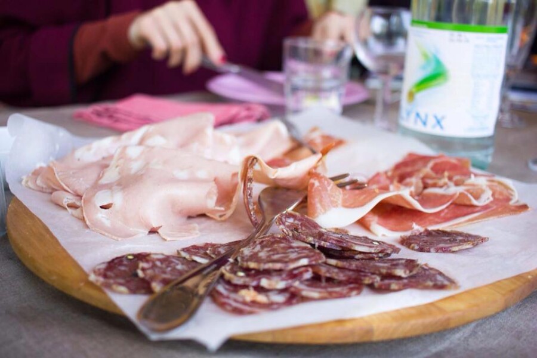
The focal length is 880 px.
Out of the salami slice at (329, 237) and the wine glass at (382, 51), the one further from the camera is the wine glass.
From the camera, the pink folded napkin at (166, 110) is more distant than the spot at pixel (53, 191) by 26.6 centimetres.
The spot at pixel (377, 259) is at a depth of 63.6 centimetres.
The camera depth at the spot at pixel (27, 100) is 127.2 centimetres.
